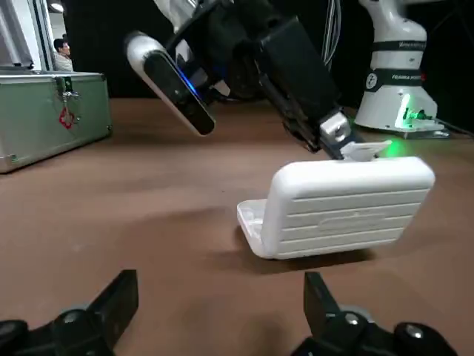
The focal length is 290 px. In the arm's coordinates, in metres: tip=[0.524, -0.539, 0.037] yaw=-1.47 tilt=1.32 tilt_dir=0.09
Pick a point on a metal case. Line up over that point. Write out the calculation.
Metal case: at (53, 111)
Spot straight below the gripper: (223, 325)
Offset right in the picture ~ -0.273 m
Offset up in the picture ~ 0.307 m
Picture right, in the arm's axes = (cos(yaw), sin(yaw)) = (cos(-1.47), sin(-1.47)) = (0.101, -0.995)
Picture up, in the arm's axes = (-sin(yaw), cos(yaw)) = (0.995, 0.101)
Move = offset right * picture right + offset up * picture up = -0.273 * (0.101, -0.995) + 0.307 * (0.995, 0.101) = (0.278, 0.303) m
Goal = tip + move = (0.524, -0.539) + (0.278, 0.303) = (0.802, -0.236) m
Length of the move = sqrt(0.278**2 + 0.303**2) = 0.411 m
Lined up before moving (within 0.02 m)? 0.411 >= 0.02, so no
